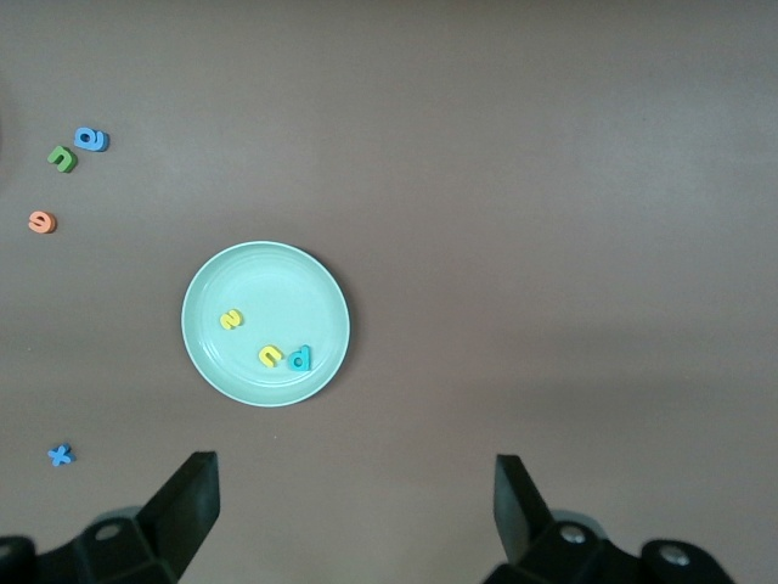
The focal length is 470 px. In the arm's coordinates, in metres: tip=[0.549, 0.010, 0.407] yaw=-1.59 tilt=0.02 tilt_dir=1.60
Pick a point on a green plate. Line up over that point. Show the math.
Green plate: pixel (249, 274)
Spot straight below the gripper: (387, 303)
Offset right in the image ≈ -0.165 m
Offset up in the image ≈ 0.038 m
Image right, in the arm's axes = (cos(yaw), sin(yaw)) = (cos(-1.59), sin(-1.59)) = (-0.019, -1.000)
Image up, in the arm's axes = (-sin(yaw), cos(yaw)) = (1.000, -0.019)
Move = offset right × image right + offset up × image up = -0.165 × (-0.019, -1.000) + 0.038 × (1.000, -0.019) = (0.041, 0.164) m
Target = tip + move = (0.549, 0.010) + (0.041, 0.164) = (0.590, 0.174) m
Length of the move = √(0.041² + 0.164²) = 0.169 m
Lined up before the move (within 0.02 m)? 0.169 ≥ 0.02, so no
